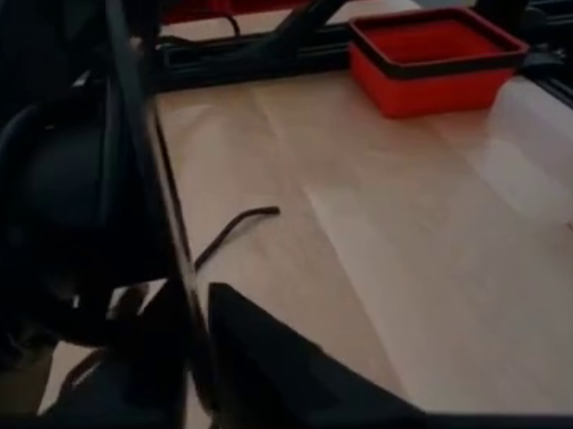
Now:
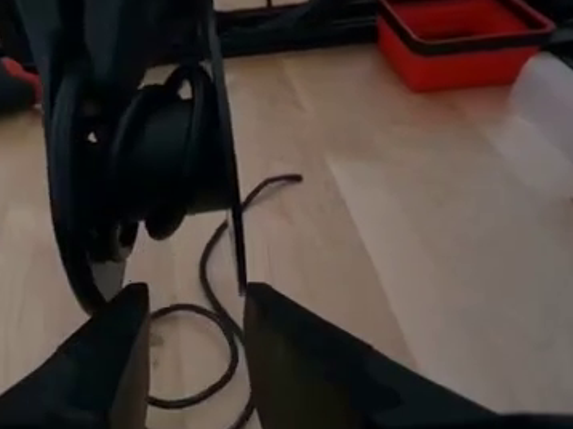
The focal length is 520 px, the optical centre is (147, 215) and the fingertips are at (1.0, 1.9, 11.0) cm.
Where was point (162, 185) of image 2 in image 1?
[75, 230]
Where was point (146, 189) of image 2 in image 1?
[50, 236]
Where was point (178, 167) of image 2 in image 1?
[93, 205]
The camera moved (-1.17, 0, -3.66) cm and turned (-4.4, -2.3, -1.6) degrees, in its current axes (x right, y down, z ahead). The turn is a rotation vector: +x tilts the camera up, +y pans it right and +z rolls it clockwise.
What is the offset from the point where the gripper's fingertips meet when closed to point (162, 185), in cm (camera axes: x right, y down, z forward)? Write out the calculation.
Same point in image 1: (75, 230)
Lens distortion: small
Without the rotation = (75, 230) rotated by (4.4, 2.3, 1.6) degrees = (96, 188)
Disparity in x = 96 - 162 = -66 px
Pixels from centre = 96 - 147 = -51 px
Depth = (focal length * move right - pixels from centre * move ahead) / disparity = (520 * (-1.17) - (-51) * (-3.66)) / (-66) = (-608.4 - 186.66) / (-66) = -795.06 / (-66) = 12.0 cm
Right of the camera = (x - centre x) * depth / focal length = (162 - 147) * 12.0 / 520 = 0.3 cm
Down from the camera = (y - centre y) * depth / focal length = (185 - 215) * 12.0 / 520 = -0.7 cm
From the fingertips = (right, down, depth) - fingertips = (0.3, -0.7, 12.0) - (1.0, 1.9, 11.0) = (-0.7, -2.6, 1.0) cm
Would the fingertips close on that exact spot? no
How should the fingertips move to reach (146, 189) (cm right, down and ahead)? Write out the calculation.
Same point in image 1: (50, 236)
Lens distortion: small
Without the rotation = (50, 236) rotated by (4.4, 2.3, 1.6) degrees = (71, 194)
Disparity in x = 71 - 146 = -75 px
Pixels from centre = 71 - 147 = -76 px
Depth = (focal length * move right - pixels from centre * move ahead) / disparity = (520 * (-1.17) - (-76) * (-3.66)) / (-75) = (-608.4 - 278.16) / (-75) = -886.56 / (-75) = 11.8 cm
Right of the camera = (x - centre x) * depth / focal length = (146 - 147) * 11.8 / 520 = 0.0 cm
Down from the camera = (y - centre y) * depth / focal length = (189 - 215) * 11.8 / 520 = -0.6 cm
From the fingertips = (right, down, depth) - fingertips = (0.0, -0.6, 11.8) - (1.0, 1.9, 11.0) = (-1.0, -2.5, 0.8) cm
Would the fingertips close on that exact spot? no
